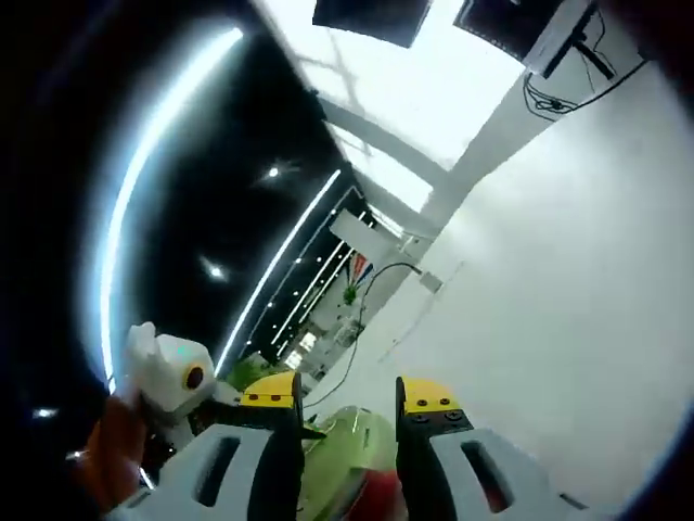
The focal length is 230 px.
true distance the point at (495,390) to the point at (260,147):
10 ft
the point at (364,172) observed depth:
13 ft
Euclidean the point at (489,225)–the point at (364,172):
13 ft
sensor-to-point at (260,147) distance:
8 ft
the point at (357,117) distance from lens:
7 ft
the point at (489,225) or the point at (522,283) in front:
The point at (522,283)
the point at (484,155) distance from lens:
4 ft
